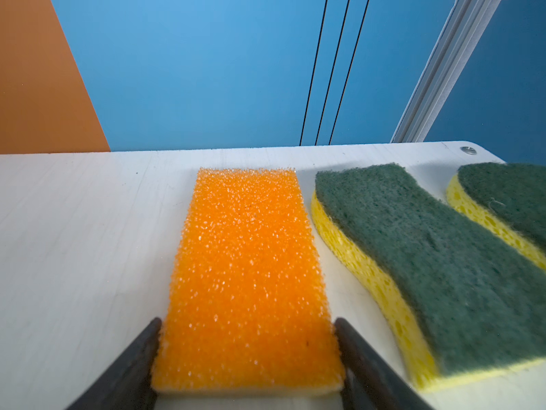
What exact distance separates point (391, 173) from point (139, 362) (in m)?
0.165

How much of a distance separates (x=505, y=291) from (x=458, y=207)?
0.081 m

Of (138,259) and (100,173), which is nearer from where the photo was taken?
(138,259)

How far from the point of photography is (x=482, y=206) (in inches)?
6.24

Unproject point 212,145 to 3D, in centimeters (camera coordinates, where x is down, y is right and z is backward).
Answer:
(-9.3, -10.3, -37.4)

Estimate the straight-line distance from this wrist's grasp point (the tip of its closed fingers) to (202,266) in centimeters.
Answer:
3.2

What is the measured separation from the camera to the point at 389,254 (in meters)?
0.114

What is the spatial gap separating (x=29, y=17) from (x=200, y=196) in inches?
10.41

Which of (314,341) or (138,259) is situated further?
(138,259)

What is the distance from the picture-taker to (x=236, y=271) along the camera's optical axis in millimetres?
98

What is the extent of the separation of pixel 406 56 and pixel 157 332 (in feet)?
1.771

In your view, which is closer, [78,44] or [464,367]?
[464,367]

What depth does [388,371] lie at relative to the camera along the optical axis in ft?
0.234

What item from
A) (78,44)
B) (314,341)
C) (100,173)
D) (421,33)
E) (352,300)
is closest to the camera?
(314,341)

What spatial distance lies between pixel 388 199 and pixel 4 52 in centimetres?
37.2

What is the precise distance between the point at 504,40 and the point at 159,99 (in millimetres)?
538

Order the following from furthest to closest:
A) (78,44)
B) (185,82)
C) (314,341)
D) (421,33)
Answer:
(421,33) > (185,82) > (78,44) > (314,341)

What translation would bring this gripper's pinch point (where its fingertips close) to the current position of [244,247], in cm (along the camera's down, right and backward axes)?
(-3.1, -0.3, -1.3)

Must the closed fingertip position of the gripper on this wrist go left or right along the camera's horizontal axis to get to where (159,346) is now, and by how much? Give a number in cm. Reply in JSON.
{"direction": "left", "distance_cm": 3.0}

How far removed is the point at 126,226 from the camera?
139 millimetres

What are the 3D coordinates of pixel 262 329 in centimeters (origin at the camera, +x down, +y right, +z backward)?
(4.2, -0.4, -8.3)

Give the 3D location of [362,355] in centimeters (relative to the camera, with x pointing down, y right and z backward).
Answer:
(4.5, 2.8, -7.7)

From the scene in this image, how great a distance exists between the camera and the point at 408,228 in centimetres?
12.8

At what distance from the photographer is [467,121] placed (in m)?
0.470

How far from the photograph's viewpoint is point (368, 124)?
19.93 inches

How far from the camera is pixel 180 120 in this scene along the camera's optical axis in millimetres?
324

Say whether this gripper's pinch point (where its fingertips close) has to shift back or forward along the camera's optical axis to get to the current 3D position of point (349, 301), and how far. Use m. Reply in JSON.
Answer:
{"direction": "forward", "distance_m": 0.027}
